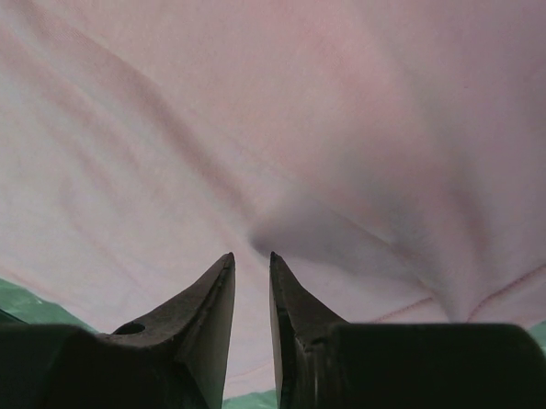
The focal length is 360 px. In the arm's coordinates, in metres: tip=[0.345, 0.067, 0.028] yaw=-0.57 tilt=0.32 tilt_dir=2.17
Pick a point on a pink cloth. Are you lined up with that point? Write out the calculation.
Pink cloth: at (363, 140)
Going straight down, the gripper lands at: (261, 238)
Error right in the image ≈ 0.034 m
Error up in the image ≈ 0.056 m
Image right, in the arm's axes = (cos(yaw), sin(yaw)) = (cos(-0.57), sin(-0.57)) = (0.842, -0.540)
Image up, in the arm's axes = (-sin(yaw), cos(yaw)) = (0.540, 0.842)
Move = error right × image right + error up × image up = 0.034 × (0.842, -0.540) + 0.056 × (0.540, 0.842) = (0.059, 0.029) m
Goal = tip + move = (0.345, 0.067) + (0.059, 0.029) = (0.404, 0.096) m
Distance to move = √(0.059² + 0.029²) = 0.066 m
Lined up (within 0.02 m)? 0.066 ≥ 0.02, so no
